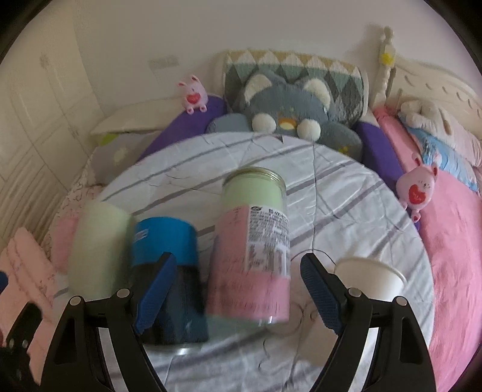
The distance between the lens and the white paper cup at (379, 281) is 9.6 cm.
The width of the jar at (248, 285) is 5.8 cm.
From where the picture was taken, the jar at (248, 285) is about 11.2 cm away.
